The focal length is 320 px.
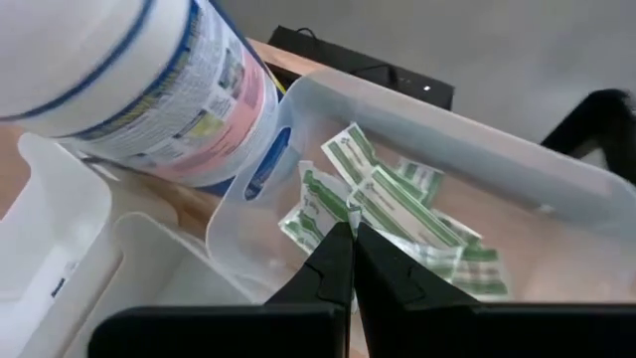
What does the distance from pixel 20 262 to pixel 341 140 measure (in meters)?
0.331

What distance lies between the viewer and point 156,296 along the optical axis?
27.5 centimetres

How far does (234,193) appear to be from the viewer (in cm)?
20.5

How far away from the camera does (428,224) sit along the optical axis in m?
0.211

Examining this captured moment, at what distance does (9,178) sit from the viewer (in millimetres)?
384

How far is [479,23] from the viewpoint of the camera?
3.666 ft

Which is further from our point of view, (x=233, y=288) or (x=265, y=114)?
(x=233, y=288)

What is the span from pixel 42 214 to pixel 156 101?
27.1 centimetres

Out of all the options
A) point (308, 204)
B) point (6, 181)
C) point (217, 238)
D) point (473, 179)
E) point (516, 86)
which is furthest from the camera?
point (516, 86)

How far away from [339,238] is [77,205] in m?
0.347

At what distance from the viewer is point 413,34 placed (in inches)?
46.50

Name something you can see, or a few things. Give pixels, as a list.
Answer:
- clear tray [517,189]

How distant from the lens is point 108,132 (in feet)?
0.446

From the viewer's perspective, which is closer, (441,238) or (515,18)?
(441,238)

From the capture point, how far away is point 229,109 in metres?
0.169

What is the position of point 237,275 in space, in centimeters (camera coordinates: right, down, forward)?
(-5.1, 5.7, 18.8)

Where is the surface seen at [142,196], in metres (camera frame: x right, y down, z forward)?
(-0.153, 0.015, 0.270)

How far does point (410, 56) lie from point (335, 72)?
1.084 meters
